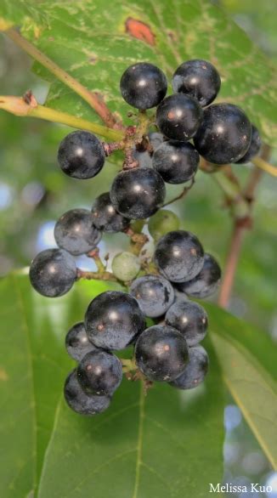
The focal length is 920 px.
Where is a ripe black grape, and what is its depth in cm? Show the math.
Position in the image: (113, 319)
Edges: (93, 342), (133, 298)
Apparent size = √((133 − 93)² + (342 − 298)²) = 59 px
True size ≈ 1.1 cm
Distance = focal length × true size ÷ apparent size = 920 × 1.1 ÷ 59 = 17.2 cm
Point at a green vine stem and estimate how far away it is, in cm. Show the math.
Position in the image: (66, 79)
Edges: (7, 30), (121, 127)
Apparent size = √((121 − 7)² + (127 − 30)²) = 150 px
True size ≈ 3.0 cm
Distance = focal length × true size ÷ apparent size = 920 × 3.0 ÷ 150 = 18.4 cm
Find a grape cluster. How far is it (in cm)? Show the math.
Position in the image: (172, 251)
Edges: (101, 411), (185, 62)
Apparent size = √((185 − 101)² + (411 − 62)²) = 359 px
True size ≈ 6.7 cm
Distance = focal length × true size ÷ apparent size = 920 × 6.7 ÷ 359 = 17.2 cm
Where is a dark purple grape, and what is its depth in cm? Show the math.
Position in the image: (223, 134)
Edges: (215, 163), (232, 104)
Apparent size = √((232 − 215)² + (163 − 104)²) = 61 px
True size ≈ 1.1 cm
Distance = focal length × true size ÷ apparent size = 920 × 1.1 ÷ 61 = 16.6 cm
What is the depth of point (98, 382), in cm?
16.7
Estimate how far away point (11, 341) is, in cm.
23.0
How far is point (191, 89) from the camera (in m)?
0.171
